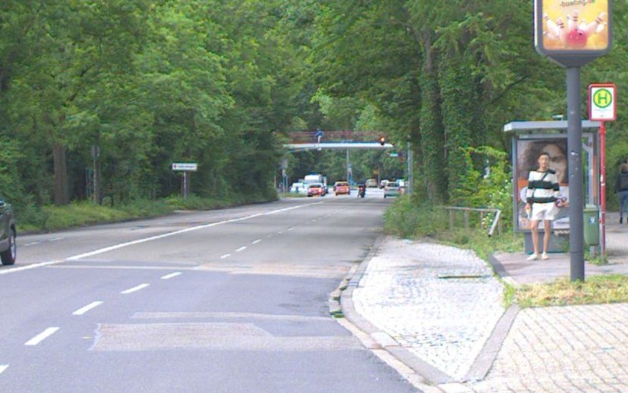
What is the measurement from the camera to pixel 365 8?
238 ft

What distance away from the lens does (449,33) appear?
7033 centimetres

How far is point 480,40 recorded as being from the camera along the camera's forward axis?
223 feet

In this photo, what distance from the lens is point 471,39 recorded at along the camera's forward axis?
6796 centimetres

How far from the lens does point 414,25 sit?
75.6 meters

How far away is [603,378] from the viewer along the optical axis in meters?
20.7

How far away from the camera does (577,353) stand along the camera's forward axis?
78.4 ft

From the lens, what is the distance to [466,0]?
68090 millimetres
